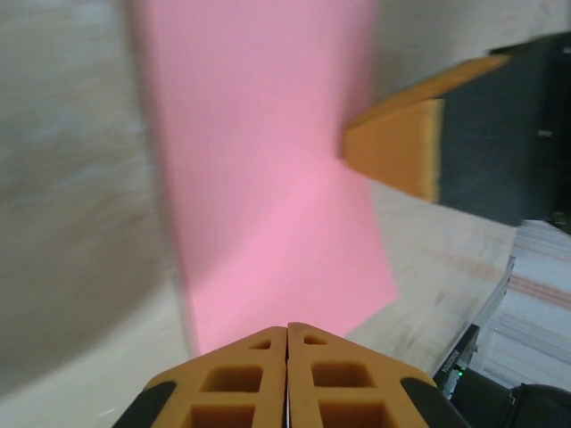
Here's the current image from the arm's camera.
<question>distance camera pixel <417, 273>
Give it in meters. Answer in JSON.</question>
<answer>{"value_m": 0.256}</answer>
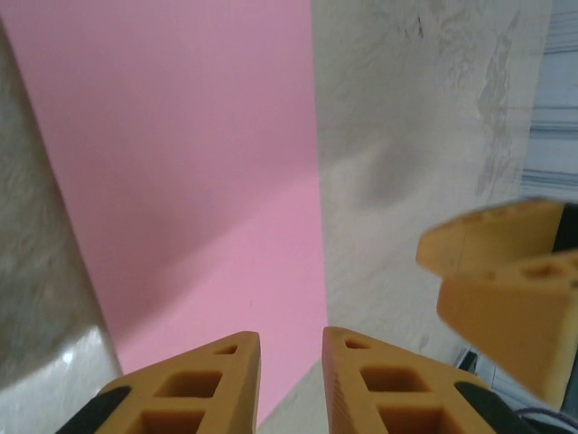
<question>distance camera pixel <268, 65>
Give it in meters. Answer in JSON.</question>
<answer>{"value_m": 0.121}</answer>
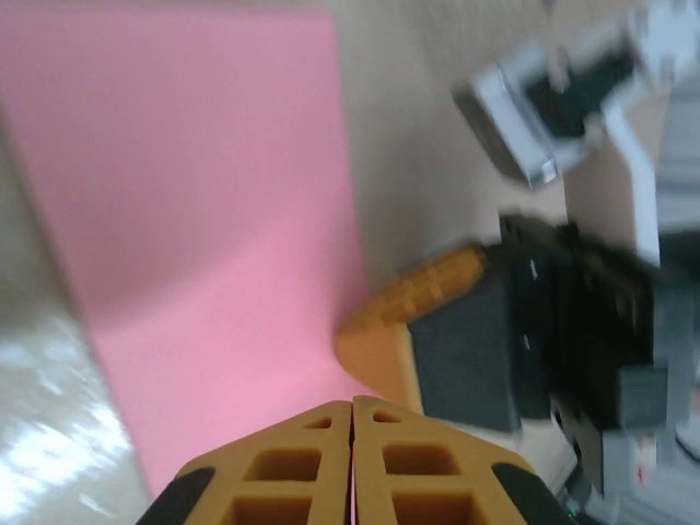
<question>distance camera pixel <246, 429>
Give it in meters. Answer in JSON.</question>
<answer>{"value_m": 0.148}</answer>
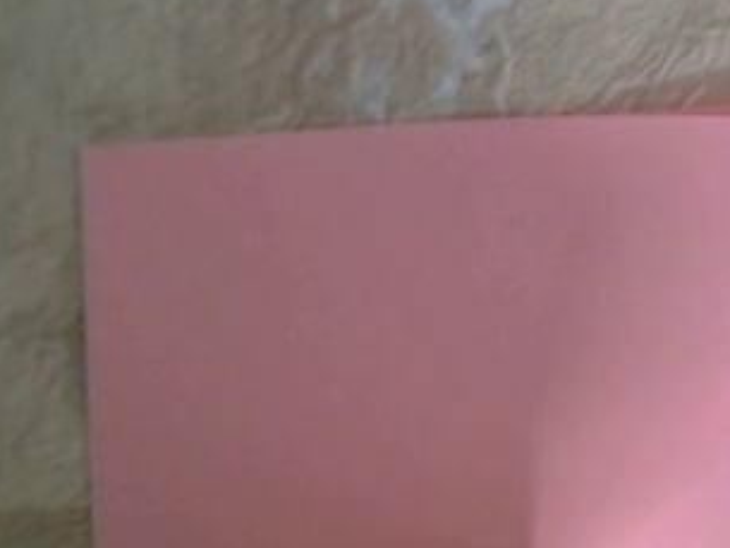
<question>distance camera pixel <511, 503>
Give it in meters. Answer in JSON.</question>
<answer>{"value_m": 0.084}</answer>
